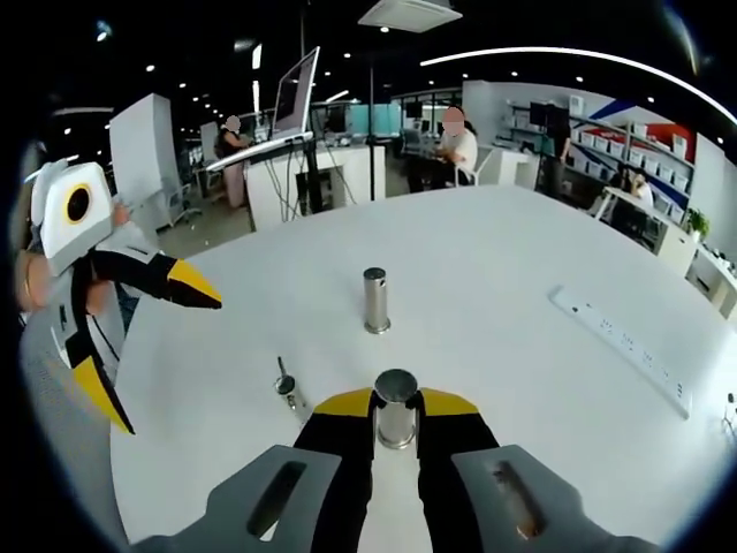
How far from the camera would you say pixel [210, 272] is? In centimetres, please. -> The depth is 33.2 centimetres.
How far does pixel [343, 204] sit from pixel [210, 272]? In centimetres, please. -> Looks like 185.4 centimetres.
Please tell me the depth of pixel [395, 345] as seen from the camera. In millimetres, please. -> Depth: 223 millimetres.
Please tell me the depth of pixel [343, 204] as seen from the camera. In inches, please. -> Close to 81.2 inches.
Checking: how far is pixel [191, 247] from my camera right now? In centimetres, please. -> Approximately 217.0 centimetres.
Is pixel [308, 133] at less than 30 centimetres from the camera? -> no
